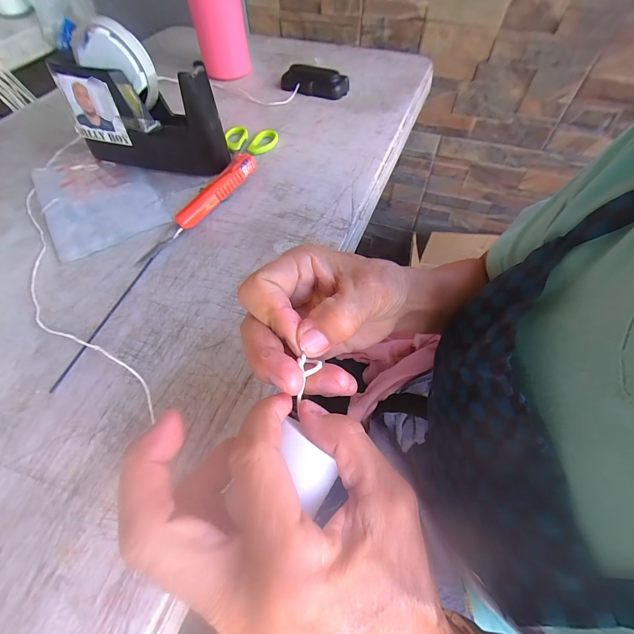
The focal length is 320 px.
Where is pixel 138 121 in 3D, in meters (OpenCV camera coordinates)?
(-0.200, -0.219, 0.356)

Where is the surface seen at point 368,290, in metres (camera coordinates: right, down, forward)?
(0.026, -0.014, 0.163)

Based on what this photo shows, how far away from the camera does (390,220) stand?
994 millimetres

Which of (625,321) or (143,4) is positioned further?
(143,4)

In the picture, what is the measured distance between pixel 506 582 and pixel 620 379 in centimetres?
12.3

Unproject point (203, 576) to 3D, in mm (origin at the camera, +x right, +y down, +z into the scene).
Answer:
(-36, 83, 102)

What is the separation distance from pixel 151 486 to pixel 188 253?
0.841ft

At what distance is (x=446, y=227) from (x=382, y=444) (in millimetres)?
778

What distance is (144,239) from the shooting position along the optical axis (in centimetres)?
33.4

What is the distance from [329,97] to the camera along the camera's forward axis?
19.05 inches

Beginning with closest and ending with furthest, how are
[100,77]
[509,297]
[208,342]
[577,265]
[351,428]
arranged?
[351,428]
[577,265]
[509,297]
[208,342]
[100,77]

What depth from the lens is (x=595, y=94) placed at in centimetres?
60.6

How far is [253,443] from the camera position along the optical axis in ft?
0.375

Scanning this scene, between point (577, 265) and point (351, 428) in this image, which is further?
point (577, 265)

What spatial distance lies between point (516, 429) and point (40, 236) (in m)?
0.461

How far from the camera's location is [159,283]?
0.301m

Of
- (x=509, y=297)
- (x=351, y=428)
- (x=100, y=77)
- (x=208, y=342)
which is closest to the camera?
(x=351, y=428)

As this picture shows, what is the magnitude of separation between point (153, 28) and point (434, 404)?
44.15 inches

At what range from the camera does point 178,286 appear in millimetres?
300

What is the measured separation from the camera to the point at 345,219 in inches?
13.82

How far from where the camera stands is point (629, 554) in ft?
0.414

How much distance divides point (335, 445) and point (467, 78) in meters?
0.794

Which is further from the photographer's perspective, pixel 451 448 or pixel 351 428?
pixel 451 448
